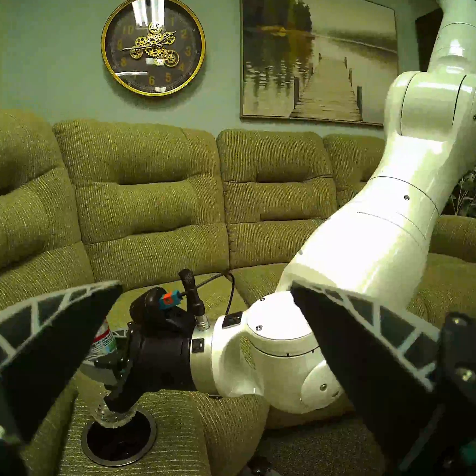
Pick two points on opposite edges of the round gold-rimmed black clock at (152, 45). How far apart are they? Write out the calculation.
True size ≈ 58.9 cm
Edge pixels: (101, 45), (205, 45)
Size in the image = 205 - 101 = 104 px
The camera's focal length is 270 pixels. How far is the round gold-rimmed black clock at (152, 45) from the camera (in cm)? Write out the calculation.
Distance = focal length × true size / size in the image = 270 × 58.9 / 104 = 152.9 cm
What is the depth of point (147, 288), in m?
0.96
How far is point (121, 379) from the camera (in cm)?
24.2
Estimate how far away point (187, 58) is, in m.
1.48
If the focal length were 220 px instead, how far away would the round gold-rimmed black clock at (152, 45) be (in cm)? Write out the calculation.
Distance = focal length × true size / size in the image = 220 × 58.9 / 104 = 124.6 cm
